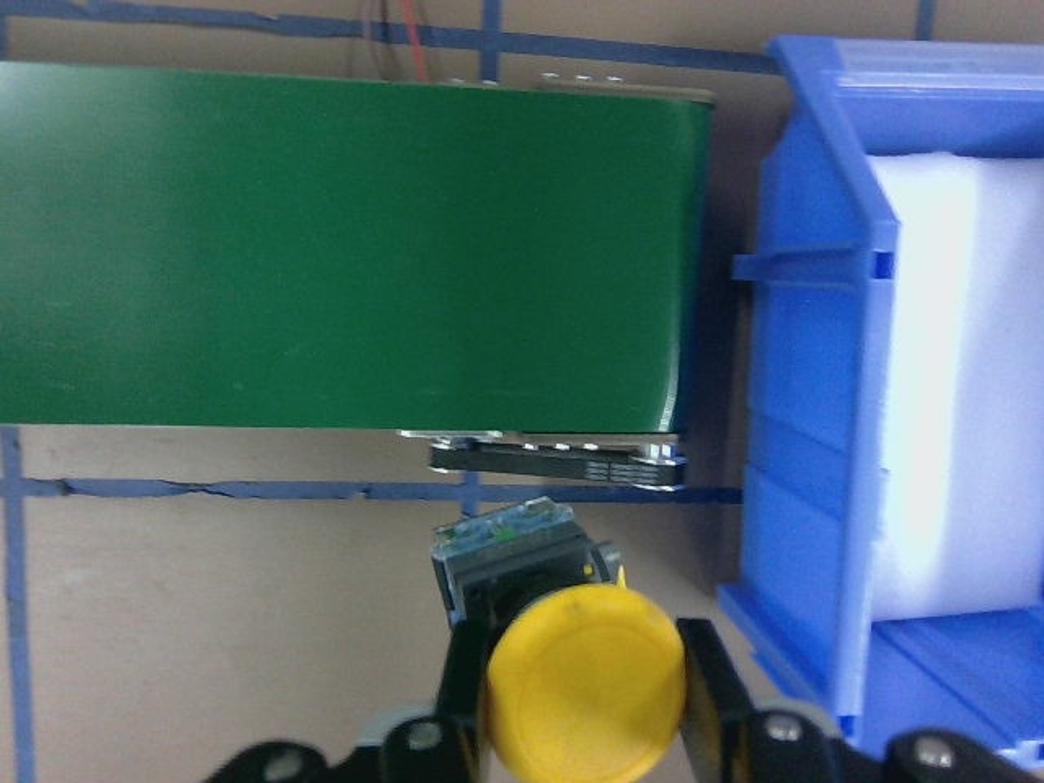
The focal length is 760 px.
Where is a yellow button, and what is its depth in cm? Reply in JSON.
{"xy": [589, 664], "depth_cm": 12.9}
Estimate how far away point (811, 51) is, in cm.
32.6
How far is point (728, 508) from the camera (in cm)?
43.3
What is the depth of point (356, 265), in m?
0.325
